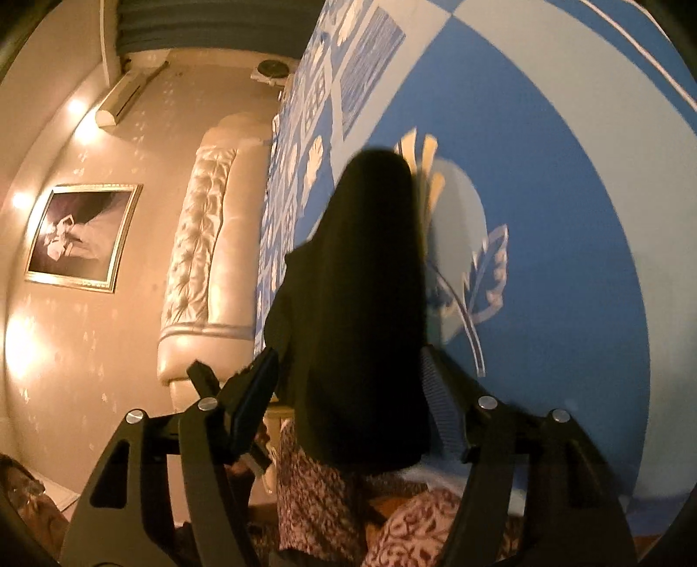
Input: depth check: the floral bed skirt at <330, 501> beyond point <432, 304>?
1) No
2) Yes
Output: 2)
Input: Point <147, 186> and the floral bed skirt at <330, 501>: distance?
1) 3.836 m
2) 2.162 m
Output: 2)
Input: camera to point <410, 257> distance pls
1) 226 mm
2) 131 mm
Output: 2)
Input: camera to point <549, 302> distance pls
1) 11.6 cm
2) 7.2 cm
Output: 2)
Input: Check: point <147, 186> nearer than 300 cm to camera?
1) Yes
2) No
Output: 1)
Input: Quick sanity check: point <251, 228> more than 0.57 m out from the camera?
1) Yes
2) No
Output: 1)
